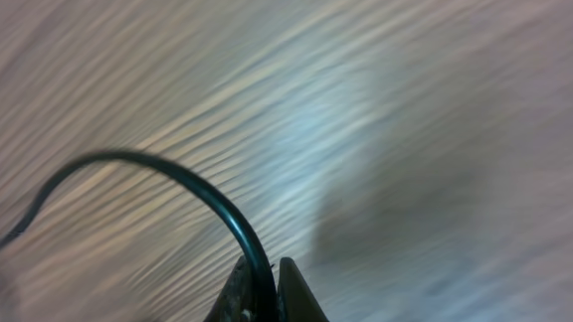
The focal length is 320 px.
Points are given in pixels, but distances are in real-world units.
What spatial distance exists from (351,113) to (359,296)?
0.351 feet

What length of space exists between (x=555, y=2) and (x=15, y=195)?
0.367 m

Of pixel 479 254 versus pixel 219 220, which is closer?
pixel 479 254

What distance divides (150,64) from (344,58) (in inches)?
5.02

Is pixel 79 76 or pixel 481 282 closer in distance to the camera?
pixel 481 282

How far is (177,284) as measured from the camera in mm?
213

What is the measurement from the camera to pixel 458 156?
0.585ft

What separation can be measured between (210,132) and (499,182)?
0.551 feet

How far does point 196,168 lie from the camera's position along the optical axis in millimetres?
208

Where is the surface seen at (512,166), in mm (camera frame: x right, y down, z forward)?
(120, 3, 174)

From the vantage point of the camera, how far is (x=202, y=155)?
207 millimetres

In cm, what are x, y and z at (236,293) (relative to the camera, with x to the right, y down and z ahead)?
(-1.1, 2.9, 7.1)

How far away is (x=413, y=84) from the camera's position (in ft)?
0.595

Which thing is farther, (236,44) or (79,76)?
(79,76)

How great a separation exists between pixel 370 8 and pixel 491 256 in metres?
0.153

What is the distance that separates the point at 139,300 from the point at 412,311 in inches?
6.91

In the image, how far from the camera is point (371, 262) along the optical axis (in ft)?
0.620

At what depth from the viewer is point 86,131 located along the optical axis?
0.223 metres

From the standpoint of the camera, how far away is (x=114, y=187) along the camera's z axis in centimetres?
22.0

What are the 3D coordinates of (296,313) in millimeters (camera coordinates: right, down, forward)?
(2, 30, 64)

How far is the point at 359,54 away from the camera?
0.186 m
